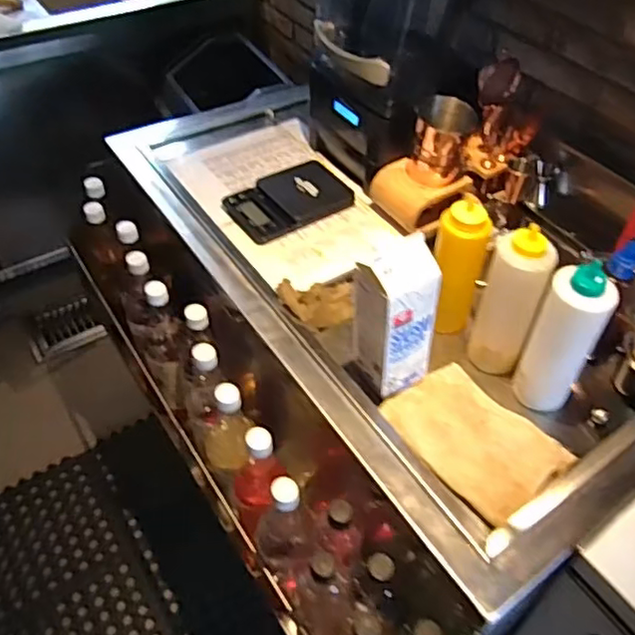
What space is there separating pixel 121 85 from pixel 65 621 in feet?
4.402

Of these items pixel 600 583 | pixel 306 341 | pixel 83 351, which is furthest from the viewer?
pixel 83 351

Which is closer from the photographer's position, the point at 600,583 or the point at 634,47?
the point at 600,583

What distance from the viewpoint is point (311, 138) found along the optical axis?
3.691ft

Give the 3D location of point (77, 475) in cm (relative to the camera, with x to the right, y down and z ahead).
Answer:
(-57.4, 37.1, 156.1)

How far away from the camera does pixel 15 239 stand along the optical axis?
1.770 meters

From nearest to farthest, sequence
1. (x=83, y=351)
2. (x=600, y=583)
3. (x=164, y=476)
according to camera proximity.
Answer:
(x=600, y=583), (x=164, y=476), (x=83, y=351)

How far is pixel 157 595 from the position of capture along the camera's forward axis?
54.66 inches

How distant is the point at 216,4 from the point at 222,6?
17 mm

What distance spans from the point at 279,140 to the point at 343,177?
0.164 metres

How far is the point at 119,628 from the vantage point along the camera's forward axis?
1.350m

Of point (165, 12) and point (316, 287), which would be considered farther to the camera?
point (165, 12)

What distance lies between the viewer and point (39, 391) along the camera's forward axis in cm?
172.2

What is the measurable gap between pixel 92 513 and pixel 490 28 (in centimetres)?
134.5

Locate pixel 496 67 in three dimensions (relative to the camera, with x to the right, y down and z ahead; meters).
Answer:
(0.281, -0.393, 0.931)

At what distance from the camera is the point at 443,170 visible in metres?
0.934

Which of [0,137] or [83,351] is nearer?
[0,137]

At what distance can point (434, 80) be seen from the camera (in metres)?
0.928

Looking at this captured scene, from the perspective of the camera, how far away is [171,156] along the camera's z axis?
1.109m

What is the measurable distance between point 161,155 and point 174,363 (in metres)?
0.375

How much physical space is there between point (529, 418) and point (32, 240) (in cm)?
153.4

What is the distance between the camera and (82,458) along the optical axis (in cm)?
159.4

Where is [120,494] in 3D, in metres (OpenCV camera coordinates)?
(-0.462, 0.412, 1.531)
